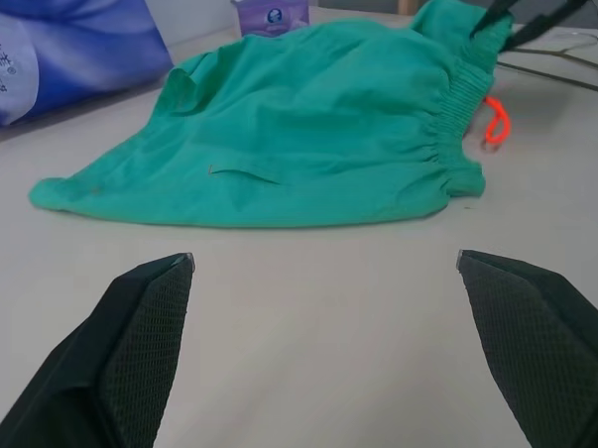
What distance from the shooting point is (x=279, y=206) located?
26.0 centimetres

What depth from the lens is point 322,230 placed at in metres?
0.26

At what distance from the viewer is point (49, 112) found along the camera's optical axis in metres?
0.46

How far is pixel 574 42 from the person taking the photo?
0.49 meters

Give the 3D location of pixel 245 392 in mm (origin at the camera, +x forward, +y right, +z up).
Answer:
(170, -23, -74)

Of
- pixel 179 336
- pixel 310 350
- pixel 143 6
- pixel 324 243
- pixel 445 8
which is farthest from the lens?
pixel 143 6

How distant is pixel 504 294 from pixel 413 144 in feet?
0.76

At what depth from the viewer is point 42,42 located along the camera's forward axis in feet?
1.30

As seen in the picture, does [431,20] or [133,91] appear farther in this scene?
[133,91]

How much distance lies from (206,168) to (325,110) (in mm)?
105

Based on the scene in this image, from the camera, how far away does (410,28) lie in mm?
357

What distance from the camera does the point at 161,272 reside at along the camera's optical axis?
0.275 feet

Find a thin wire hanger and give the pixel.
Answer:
(561, 77)

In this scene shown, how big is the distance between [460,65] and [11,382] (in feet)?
1.22

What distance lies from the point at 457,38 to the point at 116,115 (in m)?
0.36

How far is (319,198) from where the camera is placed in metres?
0.26

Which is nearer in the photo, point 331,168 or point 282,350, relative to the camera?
point 282,350

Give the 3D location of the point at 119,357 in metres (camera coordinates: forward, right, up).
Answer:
(0.061, -0.029, -0.021)
